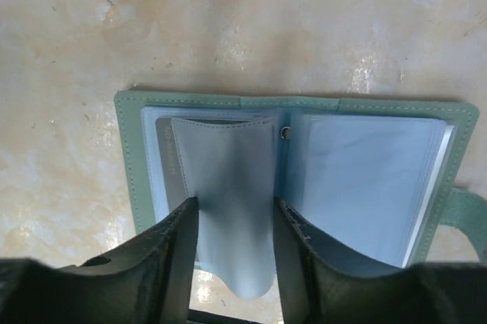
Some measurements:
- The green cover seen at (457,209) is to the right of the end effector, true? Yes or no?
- Yes
